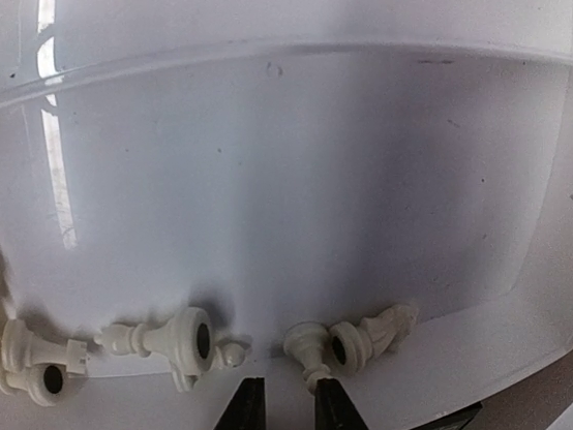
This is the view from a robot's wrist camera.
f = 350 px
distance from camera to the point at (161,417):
3.8 in.
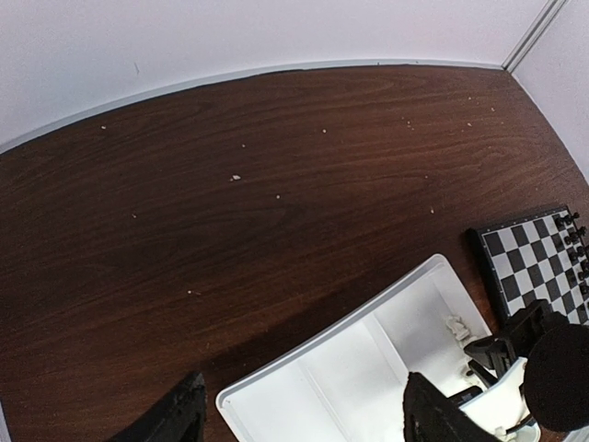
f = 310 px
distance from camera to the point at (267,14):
14.2 in.
